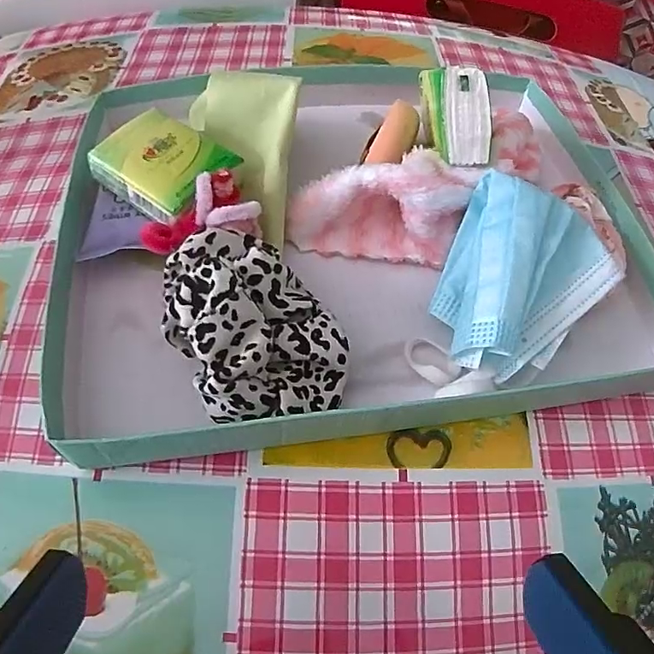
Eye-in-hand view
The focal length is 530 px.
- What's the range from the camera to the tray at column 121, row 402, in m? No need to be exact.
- 0.21 m
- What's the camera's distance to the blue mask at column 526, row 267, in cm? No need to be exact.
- 19 cm
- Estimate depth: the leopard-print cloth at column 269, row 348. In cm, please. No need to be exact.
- 19 cm
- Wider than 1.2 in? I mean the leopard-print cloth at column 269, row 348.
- yes
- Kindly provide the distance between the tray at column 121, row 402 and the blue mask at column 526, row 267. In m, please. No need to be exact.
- 0.17 m
